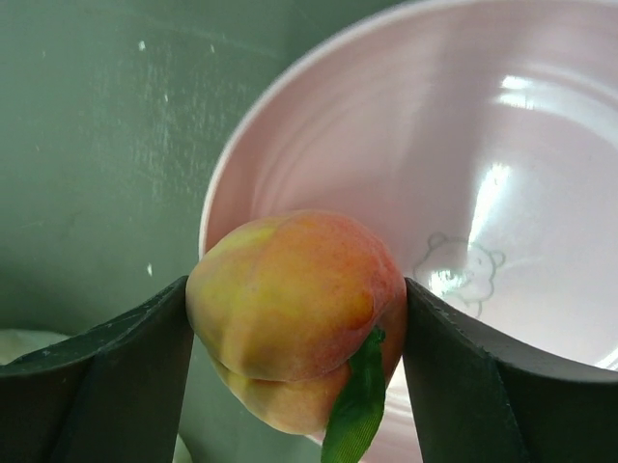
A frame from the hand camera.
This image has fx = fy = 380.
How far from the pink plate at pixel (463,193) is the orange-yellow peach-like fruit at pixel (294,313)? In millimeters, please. 81 mm
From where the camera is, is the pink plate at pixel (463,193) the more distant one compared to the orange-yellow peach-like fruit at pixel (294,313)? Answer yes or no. yes
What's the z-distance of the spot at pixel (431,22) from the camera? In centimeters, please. 10.4 cm
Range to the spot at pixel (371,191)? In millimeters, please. 147 mm
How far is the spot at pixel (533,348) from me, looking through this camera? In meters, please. 0.082 m
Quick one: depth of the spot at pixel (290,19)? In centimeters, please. 13.1 cm
